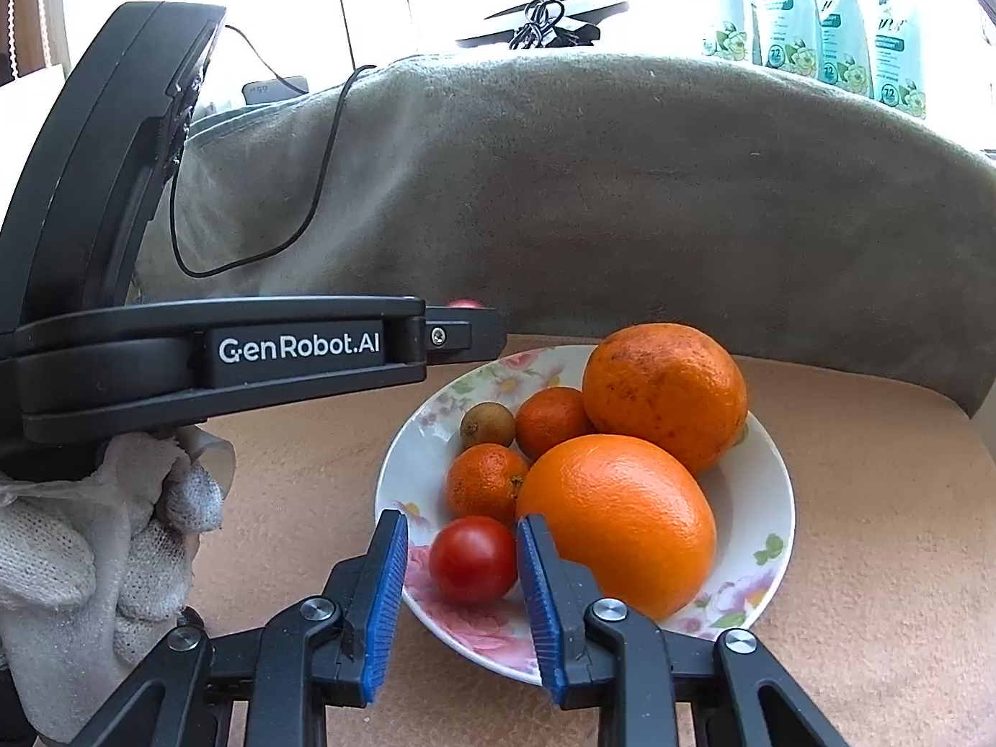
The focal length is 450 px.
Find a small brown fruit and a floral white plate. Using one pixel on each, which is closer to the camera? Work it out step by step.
Small brown fruit: at (488, 425), depth ≈ 19.8 cm
Floral white plate: at (762, 477), depth ≈ 15.9 cm
Comparison: 15.9 < 19.8
Answer: floral white plate
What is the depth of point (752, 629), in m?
0.13
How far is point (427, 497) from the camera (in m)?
0.19
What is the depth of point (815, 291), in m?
0.19
